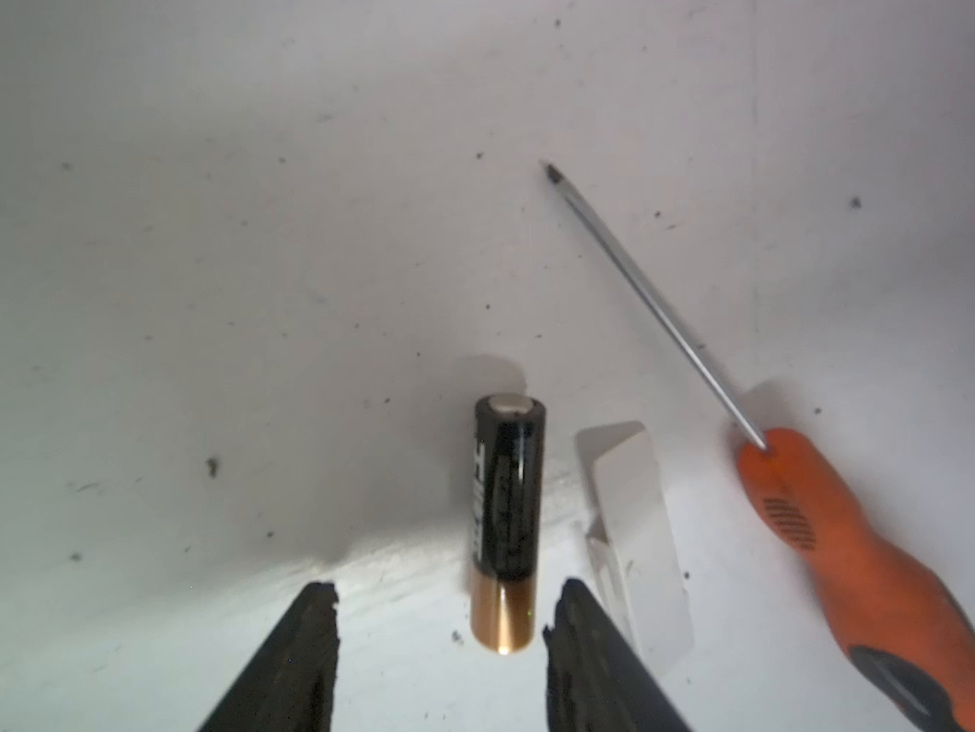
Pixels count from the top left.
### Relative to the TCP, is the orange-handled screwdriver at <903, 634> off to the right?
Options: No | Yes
Yes

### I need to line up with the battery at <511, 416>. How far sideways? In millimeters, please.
12 mm right

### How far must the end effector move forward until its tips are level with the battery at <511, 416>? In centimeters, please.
1.4 cm

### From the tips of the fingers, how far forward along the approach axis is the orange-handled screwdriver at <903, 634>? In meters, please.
0.005 m

